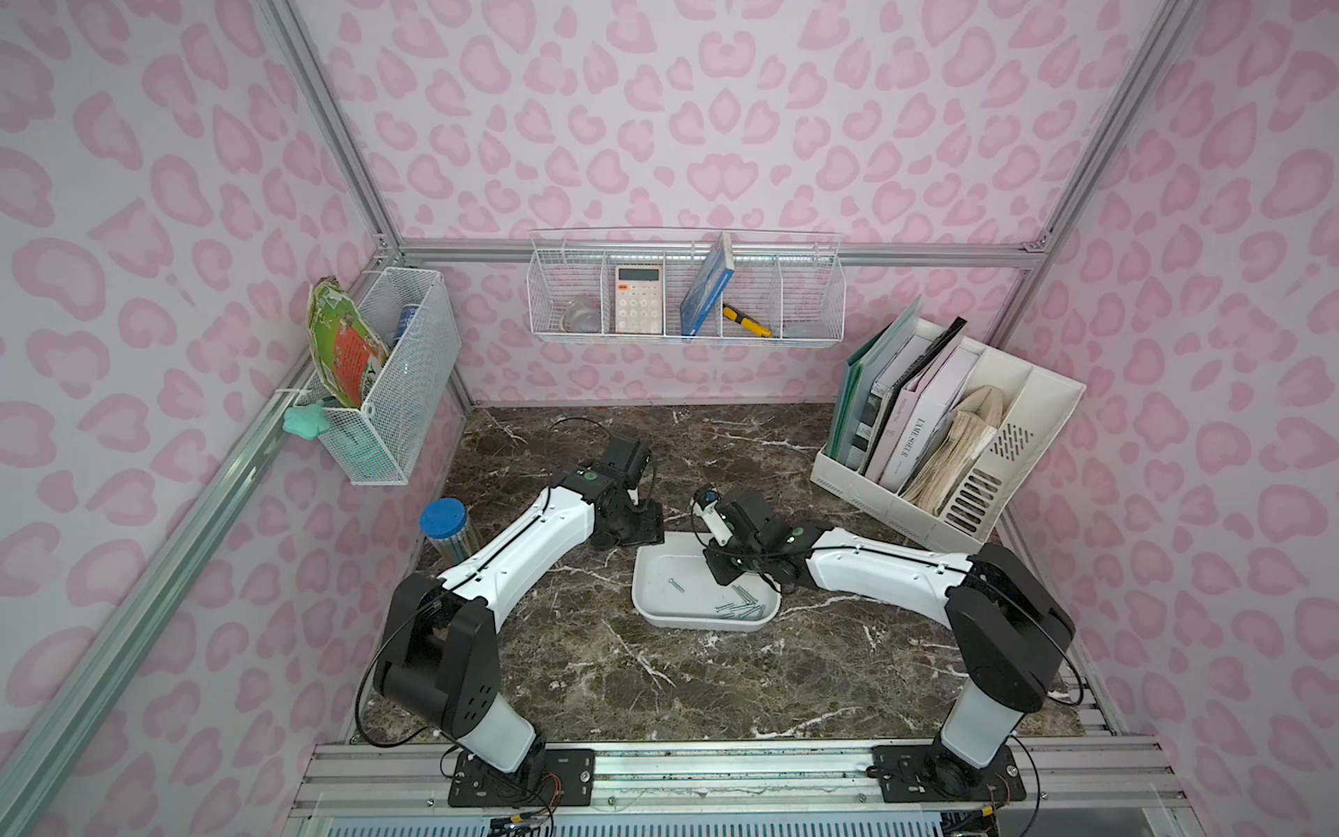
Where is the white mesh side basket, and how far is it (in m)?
(380, 440), 0.743 m
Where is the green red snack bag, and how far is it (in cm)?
(345, 347), 76.8 cm
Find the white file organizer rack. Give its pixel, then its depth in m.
(993, 449), 1.054 m
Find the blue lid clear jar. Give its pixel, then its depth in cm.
(443, 520), 79.4 cm
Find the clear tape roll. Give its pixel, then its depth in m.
(577, 320), 0.956 m
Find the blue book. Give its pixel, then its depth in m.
(719, 266), 0.883 m
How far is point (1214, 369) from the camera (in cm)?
69.6
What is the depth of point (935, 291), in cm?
106.2
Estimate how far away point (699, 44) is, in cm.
75.6
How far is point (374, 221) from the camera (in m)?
0.90
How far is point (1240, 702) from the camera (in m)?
0.66
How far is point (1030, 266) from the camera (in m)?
0.98
